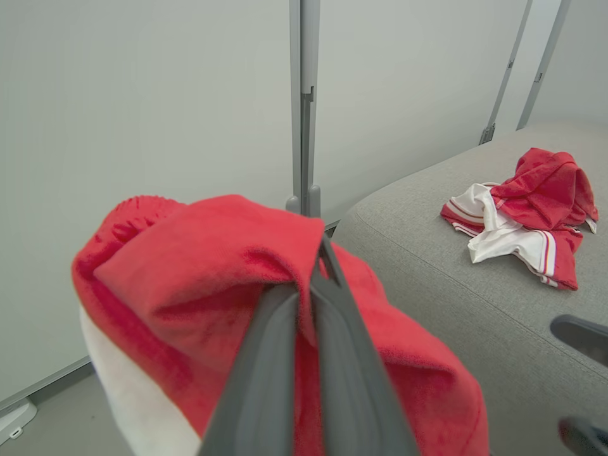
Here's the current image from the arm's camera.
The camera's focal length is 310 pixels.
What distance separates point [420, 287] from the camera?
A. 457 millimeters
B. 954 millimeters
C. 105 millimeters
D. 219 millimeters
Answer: A
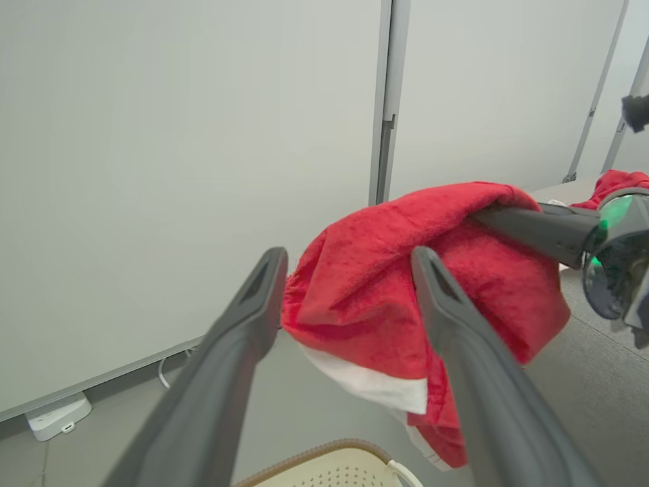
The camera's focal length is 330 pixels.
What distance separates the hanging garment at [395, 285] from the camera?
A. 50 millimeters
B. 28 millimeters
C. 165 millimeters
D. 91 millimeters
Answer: C
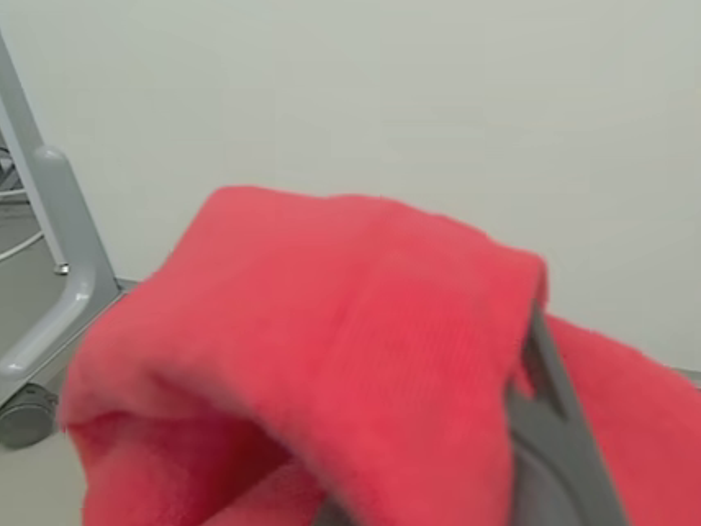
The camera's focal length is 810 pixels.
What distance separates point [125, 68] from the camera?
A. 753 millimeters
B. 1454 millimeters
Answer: A
